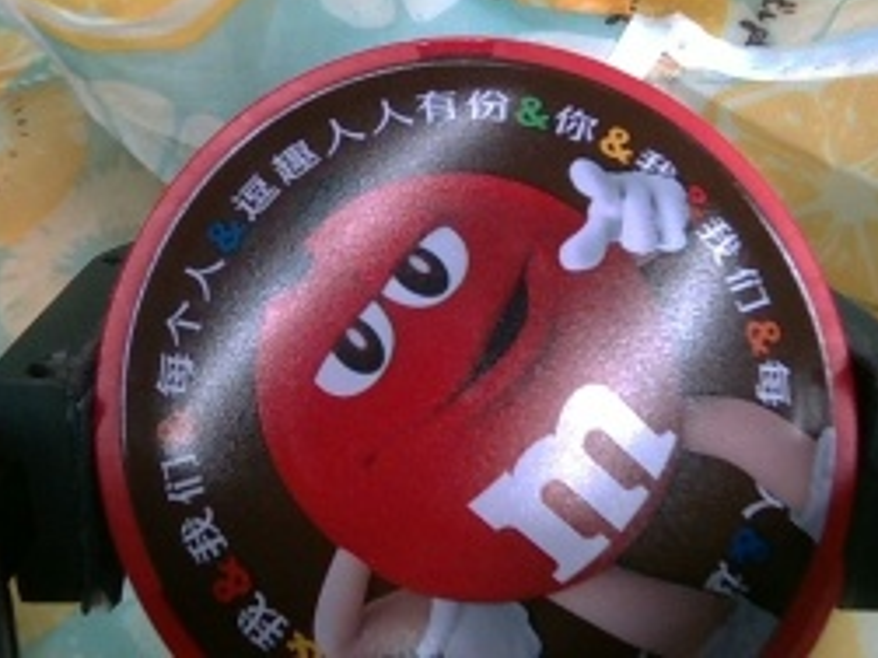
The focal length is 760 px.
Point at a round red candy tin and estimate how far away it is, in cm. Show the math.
Pixel: (477, 439)
Endpoints: (103, 348), (844, 348)
Size in pixels = 844 - 103 = 741 px
Real size ≈ 6.8 cm
Distance = focal length · real size / size in pixels = 760 · 6.8 / 741 = 7.0 cm
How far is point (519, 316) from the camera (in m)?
0.07
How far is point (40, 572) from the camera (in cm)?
7.2
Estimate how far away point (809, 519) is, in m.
0.07
